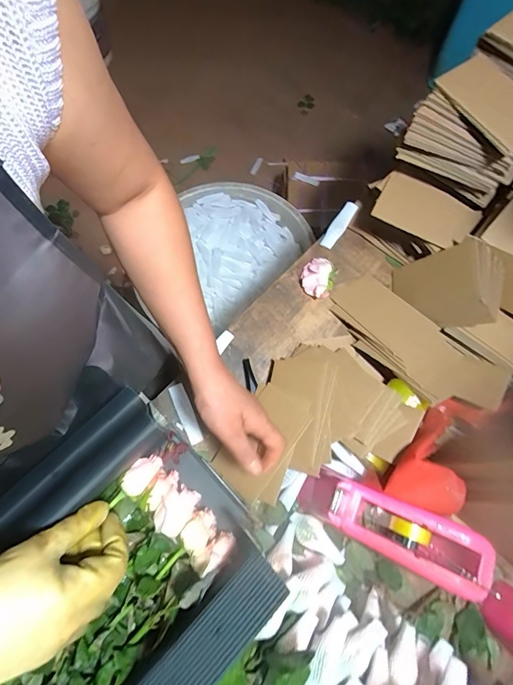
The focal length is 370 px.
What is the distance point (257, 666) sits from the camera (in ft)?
1.33

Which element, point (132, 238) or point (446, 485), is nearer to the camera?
point (132, 238)

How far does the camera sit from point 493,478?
438mm

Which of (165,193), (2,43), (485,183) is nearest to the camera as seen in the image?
(2,43)

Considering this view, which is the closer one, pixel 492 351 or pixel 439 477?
pixel 439 477

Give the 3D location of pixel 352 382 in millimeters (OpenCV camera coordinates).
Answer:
(129, 53, 517)

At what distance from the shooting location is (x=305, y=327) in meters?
0.60

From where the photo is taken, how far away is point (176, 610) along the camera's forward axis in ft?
1.20

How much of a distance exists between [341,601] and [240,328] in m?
0.38

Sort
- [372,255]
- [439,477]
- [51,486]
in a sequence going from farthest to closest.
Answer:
[372,255], [439,477], [51,486]

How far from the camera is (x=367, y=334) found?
569 mm

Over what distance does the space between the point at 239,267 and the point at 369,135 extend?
3.716 ft

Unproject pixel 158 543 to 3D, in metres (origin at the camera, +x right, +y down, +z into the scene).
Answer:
(-0.098, 0.198, 0.380)

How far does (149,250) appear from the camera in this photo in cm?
37.1

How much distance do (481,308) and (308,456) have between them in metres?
0.30

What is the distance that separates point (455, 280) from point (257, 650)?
0.52 meters

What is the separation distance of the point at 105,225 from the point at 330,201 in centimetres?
103.3

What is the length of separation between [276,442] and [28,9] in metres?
0.41

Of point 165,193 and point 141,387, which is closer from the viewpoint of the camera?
point 165,193

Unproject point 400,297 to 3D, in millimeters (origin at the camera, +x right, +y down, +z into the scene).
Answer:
(228, -74, 603)

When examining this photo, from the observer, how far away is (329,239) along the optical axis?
2.130 feet

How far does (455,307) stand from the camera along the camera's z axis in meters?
0.53

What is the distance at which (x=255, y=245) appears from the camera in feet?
3.76
